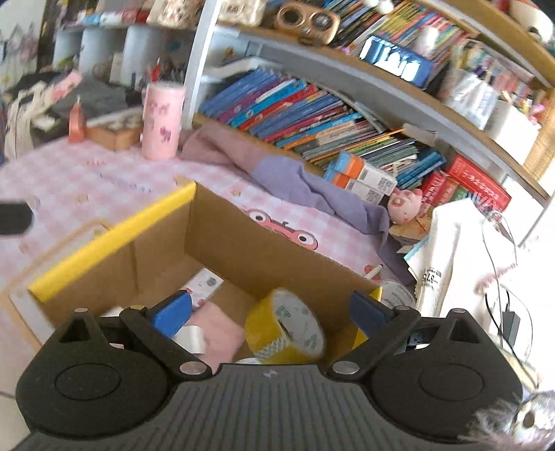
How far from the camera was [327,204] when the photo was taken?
54.7 cm

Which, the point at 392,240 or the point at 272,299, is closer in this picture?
the point at 272,299

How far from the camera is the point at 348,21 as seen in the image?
426mm

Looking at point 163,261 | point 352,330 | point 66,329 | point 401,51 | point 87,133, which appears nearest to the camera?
point 66,329

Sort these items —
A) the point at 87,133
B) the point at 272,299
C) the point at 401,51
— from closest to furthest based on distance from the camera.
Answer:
the point at 272,299 < the point at 401,51 < the point at 87,133

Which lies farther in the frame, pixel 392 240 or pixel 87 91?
pixel 87 91

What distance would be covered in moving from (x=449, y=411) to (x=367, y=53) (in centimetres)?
58.3

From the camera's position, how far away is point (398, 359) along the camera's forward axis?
0.055m

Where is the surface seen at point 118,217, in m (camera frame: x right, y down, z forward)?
(-0.238, -0.023, 0.360)

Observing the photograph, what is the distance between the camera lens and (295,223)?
1.612 ft

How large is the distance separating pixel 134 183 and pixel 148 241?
24.1 centimetres

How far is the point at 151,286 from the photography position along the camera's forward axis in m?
0.297

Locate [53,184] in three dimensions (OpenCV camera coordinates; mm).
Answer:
(-409, -90, 358)

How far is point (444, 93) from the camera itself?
37.1 cm

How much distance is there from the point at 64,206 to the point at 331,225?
20.08 inches

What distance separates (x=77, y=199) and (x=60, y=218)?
0.055 metres

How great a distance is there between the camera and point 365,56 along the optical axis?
1.382ft

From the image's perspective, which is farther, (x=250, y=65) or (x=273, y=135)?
(x=273, y=135)

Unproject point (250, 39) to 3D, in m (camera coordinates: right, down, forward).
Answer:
(-0.052, -0.532, 0.573)

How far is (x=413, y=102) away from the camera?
483 mm

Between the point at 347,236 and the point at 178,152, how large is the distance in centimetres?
42.5

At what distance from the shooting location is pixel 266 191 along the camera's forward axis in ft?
1.794

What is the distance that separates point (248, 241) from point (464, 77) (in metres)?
0.497
